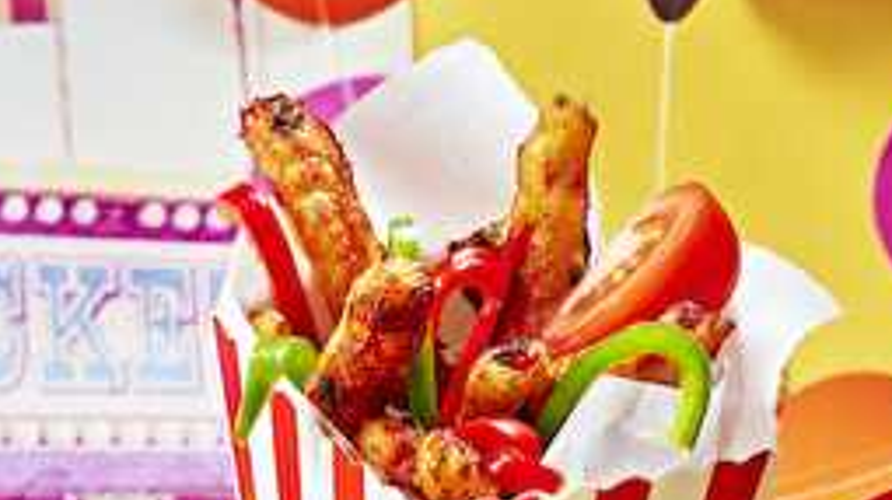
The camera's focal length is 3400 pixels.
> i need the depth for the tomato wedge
55.9 cm.
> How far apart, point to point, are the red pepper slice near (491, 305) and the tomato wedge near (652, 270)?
2.8 cm.
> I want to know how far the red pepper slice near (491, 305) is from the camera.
57.1 cm.
